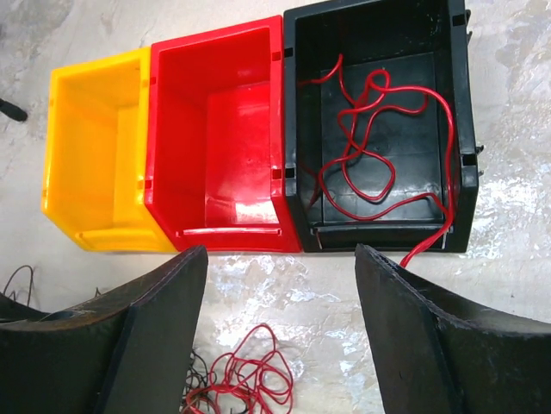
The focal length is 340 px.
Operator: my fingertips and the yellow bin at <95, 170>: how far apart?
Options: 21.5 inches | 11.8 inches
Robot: 11.8 inches
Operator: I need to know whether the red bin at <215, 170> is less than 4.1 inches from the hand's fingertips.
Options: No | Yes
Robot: No
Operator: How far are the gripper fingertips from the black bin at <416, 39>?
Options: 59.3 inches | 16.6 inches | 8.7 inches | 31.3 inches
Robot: 8.7 inches
